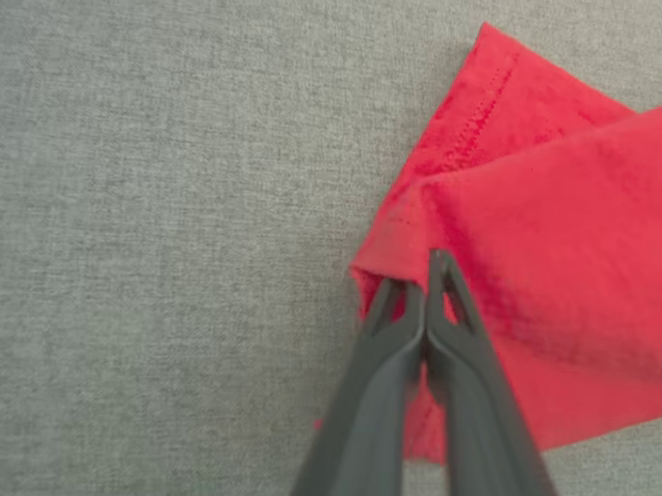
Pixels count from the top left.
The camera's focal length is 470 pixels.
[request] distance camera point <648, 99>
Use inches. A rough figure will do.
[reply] Roughly 7 in.
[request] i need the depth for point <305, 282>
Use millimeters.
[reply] Roughly 150 mm.
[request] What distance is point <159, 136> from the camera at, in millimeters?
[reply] Roughly 154 mm.
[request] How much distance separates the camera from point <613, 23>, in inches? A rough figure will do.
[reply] Roughly 8 in.
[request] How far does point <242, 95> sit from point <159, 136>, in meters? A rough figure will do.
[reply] Roughly 0.03 m.
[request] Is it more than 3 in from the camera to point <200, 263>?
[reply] Yes.
